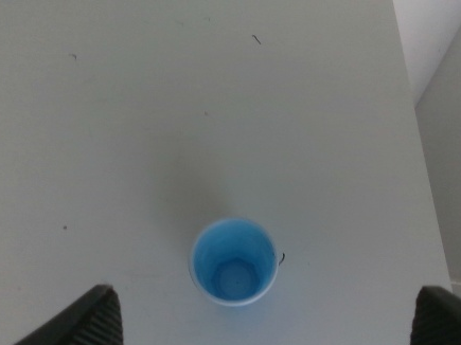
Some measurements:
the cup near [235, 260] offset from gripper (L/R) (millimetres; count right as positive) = -15
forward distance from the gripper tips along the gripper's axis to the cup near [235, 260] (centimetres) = 30
